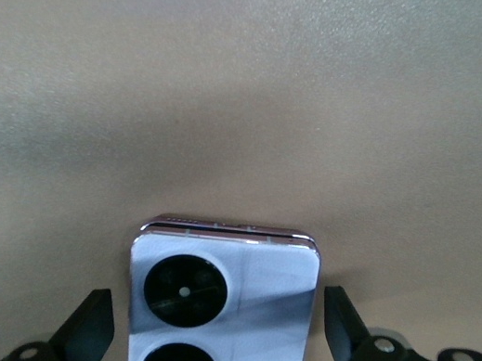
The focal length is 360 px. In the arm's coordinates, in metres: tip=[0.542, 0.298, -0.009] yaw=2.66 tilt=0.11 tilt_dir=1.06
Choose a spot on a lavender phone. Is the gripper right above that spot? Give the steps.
Lavender phone: at (226, 305)
Where the gripper would land: (219, 293)
Error right in the picture ~ 0.004 m
Error up in the picture ~ 0.009 m, after correcting for the viewing angle (in raw pixels, the point is below the landing spot)
Picture right, in the arm's axes = (cos(yaw), sin(yaw)) = (cos(2.66), sin(2.66)) = (-0.886, 0.463)
Picture up, in the arm's axes = (-sin(yaw), cos(yaw)) = (-0.463, -0.886)
Move = error right * picture right + error up * picture up = 0.004 * (-0.886, 0.463) + 0.009 * (-0.463, -0.886) = (-0.008, -0.006) m
Target = tip + move = (0.542, 0.298) + (-0.008, -0.006) = (0.534, 0.292) m
Distance to move = sqrt((-0.008)**2 + (-0.006)**2) = 0.010 m
Lined up (within 0.02 m)? 0.010 < 0.02, so yes
